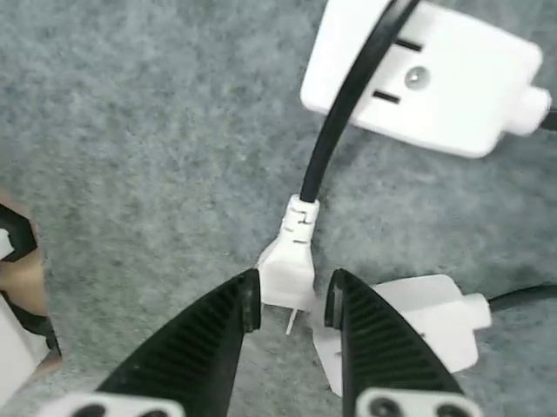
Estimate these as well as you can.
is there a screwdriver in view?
no, there isn't one

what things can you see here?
white plug, white outlet, black cables, gripper fingers, grey felt-like surface

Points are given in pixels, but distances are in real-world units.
Quick check: how far is the spot at pixel column 267, row 67 from the spot at pixel column 286, row 259?
Approximately 2.3 in

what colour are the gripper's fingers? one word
black

farther from camera: the spot at pixel column 328, row 50 or the spot at pixel column 397, row 230?
The spot at pixel column 397, row 230

Tell me how far it is between the spot at pixel column 37, row 168 and the slotted outlet seen at column 452, row 75.
Approximately 5.4 in

Find the depth of the spot at pixel column 232, row 152.
Approximately 5.1 in

